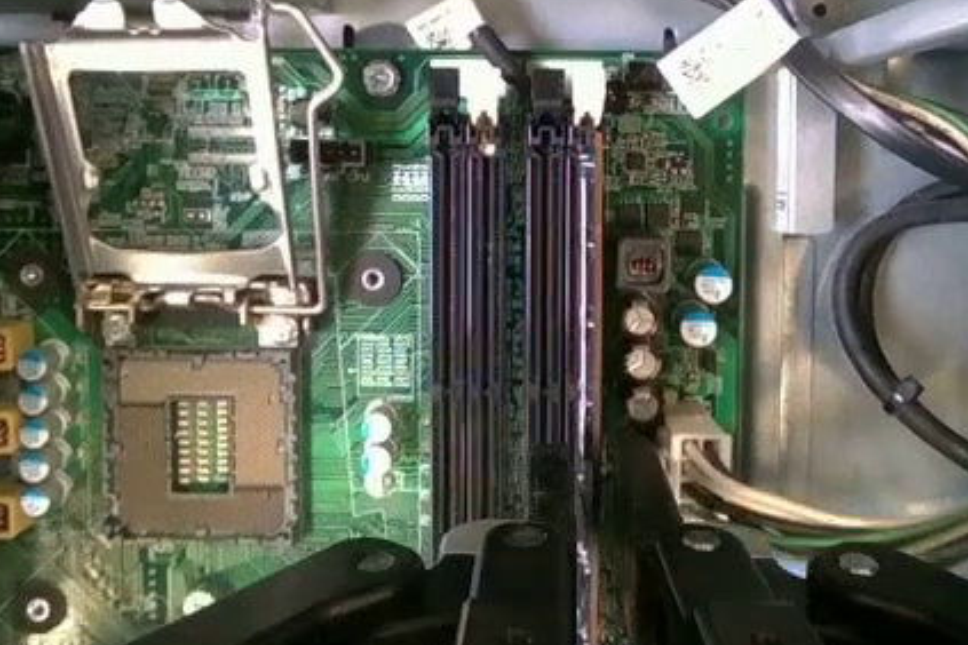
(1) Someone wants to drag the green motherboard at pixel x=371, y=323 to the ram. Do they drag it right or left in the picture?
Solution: right
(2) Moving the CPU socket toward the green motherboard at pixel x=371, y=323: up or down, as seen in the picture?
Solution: up
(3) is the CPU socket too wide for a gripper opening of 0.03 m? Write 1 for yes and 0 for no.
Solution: 1
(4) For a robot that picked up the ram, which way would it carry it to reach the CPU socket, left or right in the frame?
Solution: left
